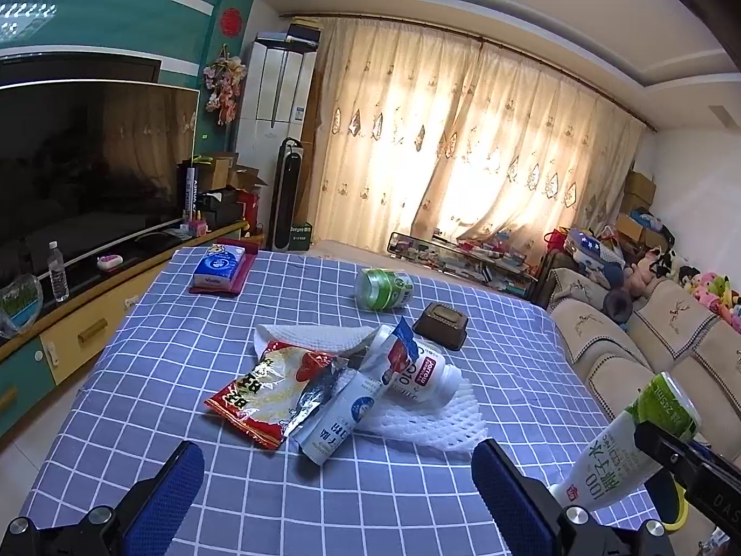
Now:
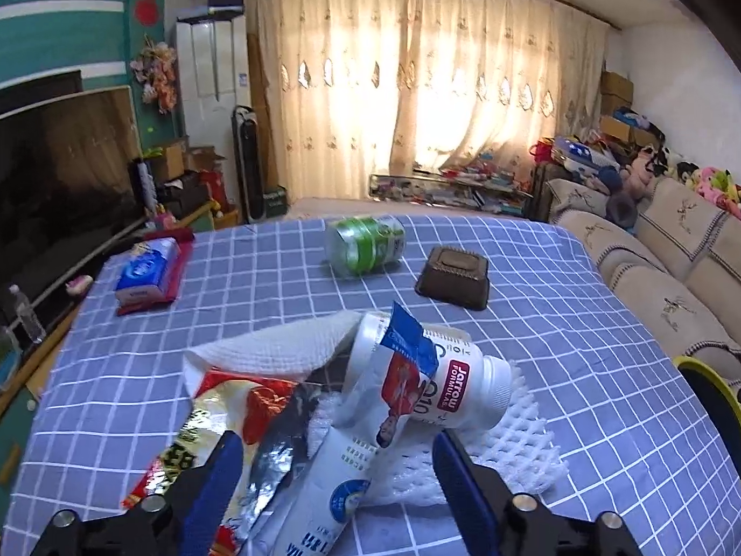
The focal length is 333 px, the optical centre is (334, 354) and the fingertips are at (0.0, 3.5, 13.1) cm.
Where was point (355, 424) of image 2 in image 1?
[371, 370]
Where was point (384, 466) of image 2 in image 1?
[377, 409]
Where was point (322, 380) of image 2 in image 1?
[348, 360]
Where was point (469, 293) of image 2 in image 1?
[449, 338]
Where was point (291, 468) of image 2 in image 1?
[320, 404]
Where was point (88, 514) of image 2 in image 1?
[164, 410]
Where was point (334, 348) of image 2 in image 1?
[359, 342]
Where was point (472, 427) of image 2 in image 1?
[433, 402]
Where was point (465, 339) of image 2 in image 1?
[436, 351]
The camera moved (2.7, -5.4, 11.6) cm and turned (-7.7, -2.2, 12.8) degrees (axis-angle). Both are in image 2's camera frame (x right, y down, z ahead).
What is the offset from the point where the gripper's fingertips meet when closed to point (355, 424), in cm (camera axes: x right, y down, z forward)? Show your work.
Match in image 1: (371, 370)
Lens distortion: small
Corrected for the turn = (371, 370) rotated by (7.7, 2.2, -12.8) degrees = (382, 315)
Disparity in y = 315 - 424 = -109 px
Pixels from centre = 315 - 354 = -39 px
Depth = (focal length · move down - pixels from centre · move ahead) / disparity = (333 · (-5.4) - (-39) · 11.6) / (-109) = (-1798.2 - (-452.4)) / (-109) = -1345.8 / (-109) = 12.3 cm
Right of the camera = (x - centre x) · depth / focal length = (355 - 334) · 12.3 / 333 = 0.8 cm
Down from the camera = (y - centre y) · depth / focal length = (424 - 354) · 12.3 / 333 = 2.6 cm
From the fingertips = (right, down, depth) - fingertips = (0.8, 2.6, 12.3) - (0.0, 3.5, 13.1) = (0.8, -0.9, -0.8) cm
If I closed now, would that point be between the fingertips? yes
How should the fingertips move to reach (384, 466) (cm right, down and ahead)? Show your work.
Match in image 1: (377, 409)
Lens distortion: small
Corrected for the turn = (377, 409) rotated by (7.7, 2.2, -12.8) degrees = (396, 352)
Disparity in y = 352 - 466 = -114 px
Pixels from centre = 352 - 354 = -2 px
Depth = (focal length · move down - pixels from centre · move ahead) / disparity = (333 · (-5.4) - (-2) · 11.6) / (-114) = (-1798.2 - (-23.2)) / (-114) = -1775 / (-114) = 15.6 cm
Right of the camera ≈ 2.5 cm
Down from the camera ≈ 5.5 cm
From the fingertips = (right, down, depth) - fingertips = (2.5, 5.5, 15.6) - (0.0, 3.5, 13.1) = (2.5, 2.0, 2.5) cm
If I closed now, would that point be between the fingertips? no
